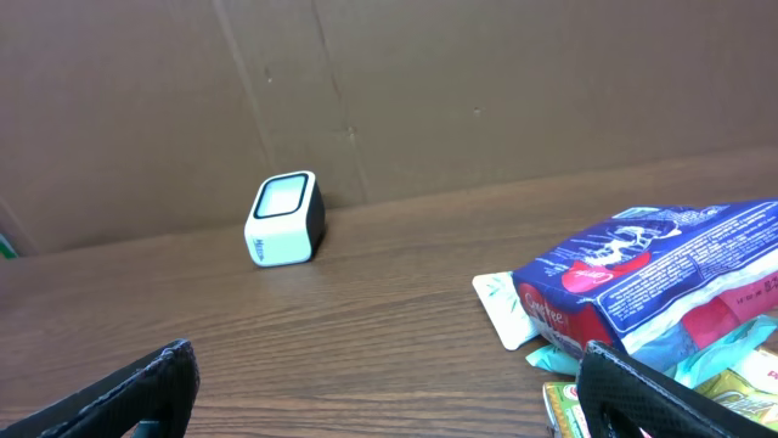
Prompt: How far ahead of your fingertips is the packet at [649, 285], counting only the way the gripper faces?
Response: Around 9.5 cm forward.

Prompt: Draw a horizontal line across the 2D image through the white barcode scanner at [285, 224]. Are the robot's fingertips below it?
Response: Yep.

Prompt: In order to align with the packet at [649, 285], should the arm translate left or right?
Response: Looks like right.

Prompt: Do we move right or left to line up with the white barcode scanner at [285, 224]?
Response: Left for the white barcode scanner at [285, 224].

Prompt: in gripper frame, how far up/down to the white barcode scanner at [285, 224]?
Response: Move the gripper 15.1 cm down.

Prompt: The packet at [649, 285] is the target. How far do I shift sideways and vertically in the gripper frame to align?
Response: You'd move 13.3 cm right and 4.2 cm down.

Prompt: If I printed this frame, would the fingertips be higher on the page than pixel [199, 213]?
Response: Nope.

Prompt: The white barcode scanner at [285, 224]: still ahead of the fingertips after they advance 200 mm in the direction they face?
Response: Yep

